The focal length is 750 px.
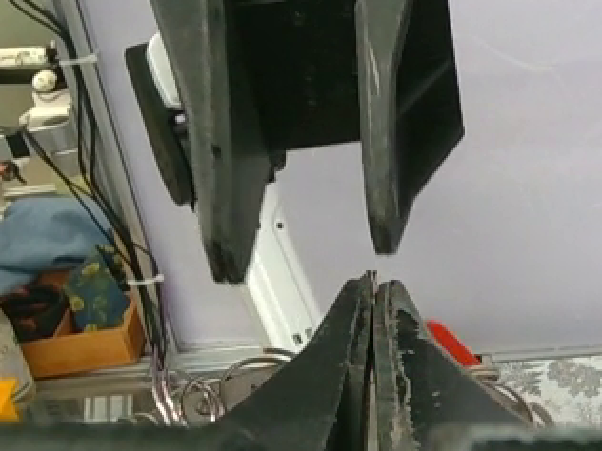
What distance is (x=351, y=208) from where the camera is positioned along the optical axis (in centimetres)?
84.0

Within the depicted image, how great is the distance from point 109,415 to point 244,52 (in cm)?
72.5

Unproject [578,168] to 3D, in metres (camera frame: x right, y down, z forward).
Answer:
(0.298, -0.062, 0.775)

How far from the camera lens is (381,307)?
0.417ft

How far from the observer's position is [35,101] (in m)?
1.937

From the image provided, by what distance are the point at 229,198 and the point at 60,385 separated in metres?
0.811

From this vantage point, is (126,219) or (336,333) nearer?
(336,333)

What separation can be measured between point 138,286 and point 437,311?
351mm

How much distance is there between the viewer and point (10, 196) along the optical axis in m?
1.422

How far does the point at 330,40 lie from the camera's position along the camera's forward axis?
0.221m

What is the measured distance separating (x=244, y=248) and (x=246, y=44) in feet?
0.221

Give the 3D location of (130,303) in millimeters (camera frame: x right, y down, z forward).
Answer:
(-212, 98, 970)

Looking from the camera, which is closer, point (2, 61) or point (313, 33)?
point (313, 33)

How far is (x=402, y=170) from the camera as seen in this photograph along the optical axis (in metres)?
0.193

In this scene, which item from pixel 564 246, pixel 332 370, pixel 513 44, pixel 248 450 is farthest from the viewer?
pixel 564 246

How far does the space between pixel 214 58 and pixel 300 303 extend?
39.0 cm

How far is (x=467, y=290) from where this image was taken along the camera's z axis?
2.828ft

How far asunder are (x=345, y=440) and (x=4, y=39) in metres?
2.443

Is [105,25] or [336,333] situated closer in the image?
[336,333]

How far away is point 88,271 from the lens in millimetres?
1009

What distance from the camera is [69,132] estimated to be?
0.806 meters

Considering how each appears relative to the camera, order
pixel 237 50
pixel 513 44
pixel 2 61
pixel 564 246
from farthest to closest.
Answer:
pixel 2 61
pixel 564 246
pixel 513 44
pixel 237 50

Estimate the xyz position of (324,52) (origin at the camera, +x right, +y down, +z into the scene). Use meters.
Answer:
(0.007, -0.052, 0.224)
